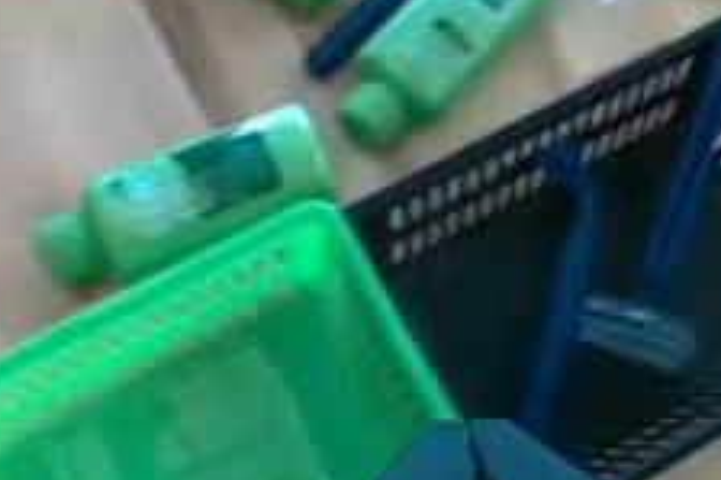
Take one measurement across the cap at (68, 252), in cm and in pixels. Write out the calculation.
Physical size ≈ 2.5 cm
Edges: (53, 213), (82, 285)
Size in pixels = √((82 − 53)² + (285 − 213)²) = 78 px
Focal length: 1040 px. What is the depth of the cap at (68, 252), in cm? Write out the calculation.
Distance from the camera = focal length × physical size ÷ size in pixels = 1040 × 2.5 ÷ 78 = 33.3 cm
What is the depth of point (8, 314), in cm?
35.1
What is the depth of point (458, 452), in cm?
9.5
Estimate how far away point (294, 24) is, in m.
0.388
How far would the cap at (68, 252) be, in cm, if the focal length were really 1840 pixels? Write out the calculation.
Distance from the camera = focal length × physical size ÷ size in pixels = 1840 × 2.5 ÷ 78 = 59.0 cm
